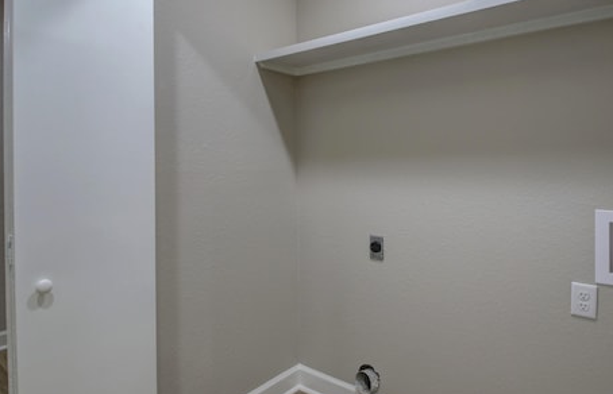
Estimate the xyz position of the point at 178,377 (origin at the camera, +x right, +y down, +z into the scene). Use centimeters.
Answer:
(-58, 81, 176)

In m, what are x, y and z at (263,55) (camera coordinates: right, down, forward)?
(-0.23, -0.76, 1.95)

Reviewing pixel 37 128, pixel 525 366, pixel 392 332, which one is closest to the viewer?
pixel 37 128

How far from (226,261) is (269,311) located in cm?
46

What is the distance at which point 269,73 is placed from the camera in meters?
2.10

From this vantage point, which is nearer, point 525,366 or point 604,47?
point 604,47

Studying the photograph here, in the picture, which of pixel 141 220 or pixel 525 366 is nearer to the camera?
pixel 141 220

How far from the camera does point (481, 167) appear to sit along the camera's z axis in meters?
1.66

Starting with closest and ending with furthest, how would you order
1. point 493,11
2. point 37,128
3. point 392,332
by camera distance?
point 37,128 < point 493,11 < point 392,332

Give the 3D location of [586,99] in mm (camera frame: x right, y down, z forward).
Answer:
(1087, -382, 1396)

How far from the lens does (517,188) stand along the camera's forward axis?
1582mm

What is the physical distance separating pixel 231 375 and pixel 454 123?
1694 millimetres

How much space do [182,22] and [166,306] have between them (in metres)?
1.29

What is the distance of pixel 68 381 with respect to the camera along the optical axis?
3.95 feet

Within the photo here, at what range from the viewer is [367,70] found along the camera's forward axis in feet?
6.45

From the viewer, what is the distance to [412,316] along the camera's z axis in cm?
193

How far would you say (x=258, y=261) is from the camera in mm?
2101

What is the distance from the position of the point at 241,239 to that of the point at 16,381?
105 cm

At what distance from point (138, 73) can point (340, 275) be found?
148 centimetres

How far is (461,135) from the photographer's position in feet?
5.59

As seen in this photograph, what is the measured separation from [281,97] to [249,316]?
4.13ft

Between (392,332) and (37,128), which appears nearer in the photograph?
(37,128)

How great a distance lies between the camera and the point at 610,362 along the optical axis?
143cm
